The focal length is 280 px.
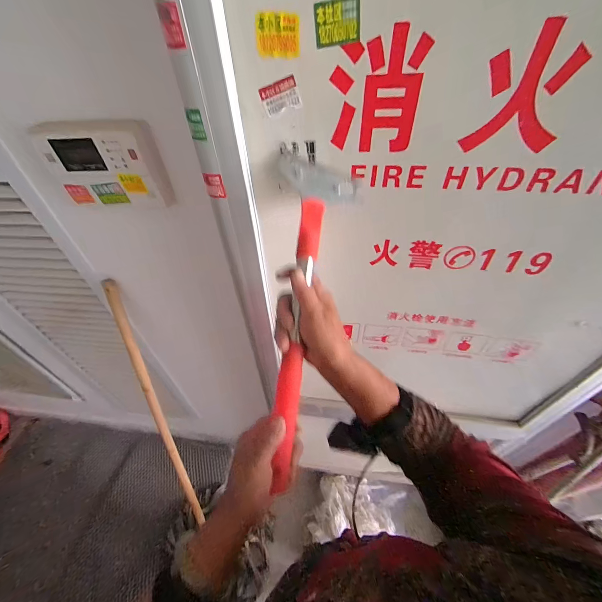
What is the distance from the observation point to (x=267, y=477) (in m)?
0.306

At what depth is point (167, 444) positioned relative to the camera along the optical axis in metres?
0.862

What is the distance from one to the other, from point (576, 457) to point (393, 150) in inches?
35.37

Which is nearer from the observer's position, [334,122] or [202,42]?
[202,42]

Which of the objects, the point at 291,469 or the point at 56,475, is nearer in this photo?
the point at 291,469

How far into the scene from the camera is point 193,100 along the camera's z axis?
0.291 meters

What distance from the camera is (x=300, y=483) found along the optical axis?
50.61 inches

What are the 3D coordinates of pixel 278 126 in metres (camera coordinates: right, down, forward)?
(-0.025, -0.194, 0.312)

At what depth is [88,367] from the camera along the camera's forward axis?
1096mm

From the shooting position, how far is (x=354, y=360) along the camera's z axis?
0.321 meters

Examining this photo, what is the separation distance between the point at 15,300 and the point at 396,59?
1.089m

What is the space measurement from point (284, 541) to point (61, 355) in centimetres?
115.4

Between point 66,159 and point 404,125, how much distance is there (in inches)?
20.00

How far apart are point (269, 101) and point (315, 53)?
0.060m

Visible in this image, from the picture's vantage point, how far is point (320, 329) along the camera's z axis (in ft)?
1.020

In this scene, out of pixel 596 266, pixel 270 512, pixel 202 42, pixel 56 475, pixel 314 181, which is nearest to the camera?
pixel 202 42

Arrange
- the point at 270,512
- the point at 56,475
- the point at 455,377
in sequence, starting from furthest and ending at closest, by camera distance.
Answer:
the point at 56,475 > the point at 270,512 > the point at 455,377

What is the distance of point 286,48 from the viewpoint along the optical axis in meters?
0.263

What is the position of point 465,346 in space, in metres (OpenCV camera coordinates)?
(0.315, 0.088, 0.535)

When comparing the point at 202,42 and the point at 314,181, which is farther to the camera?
the point at 314,181

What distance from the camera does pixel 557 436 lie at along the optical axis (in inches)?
28.33

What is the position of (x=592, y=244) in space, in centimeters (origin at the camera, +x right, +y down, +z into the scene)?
(38.1, -7.4, 36.6)

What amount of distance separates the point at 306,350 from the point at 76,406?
5.043ft
